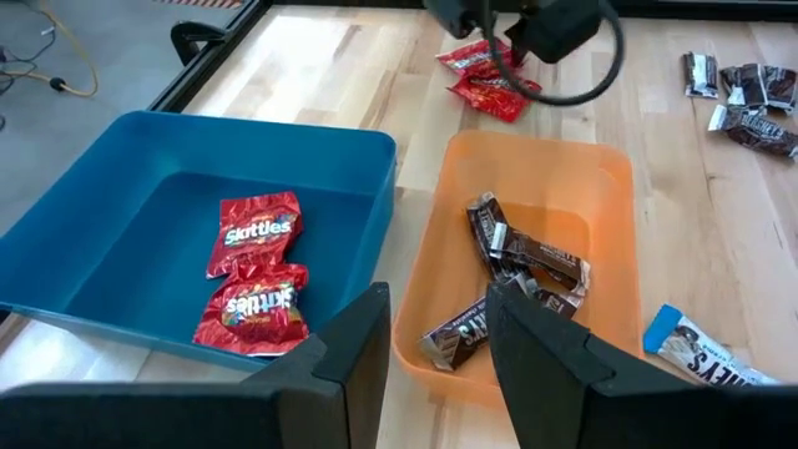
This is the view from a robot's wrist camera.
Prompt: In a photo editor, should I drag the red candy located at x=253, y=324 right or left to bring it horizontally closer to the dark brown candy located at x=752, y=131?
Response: right

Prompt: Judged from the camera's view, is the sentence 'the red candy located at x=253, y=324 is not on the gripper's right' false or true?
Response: true

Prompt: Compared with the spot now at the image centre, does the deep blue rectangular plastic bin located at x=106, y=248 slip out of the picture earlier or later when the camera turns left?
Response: later

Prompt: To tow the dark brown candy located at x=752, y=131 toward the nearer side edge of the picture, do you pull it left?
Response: no

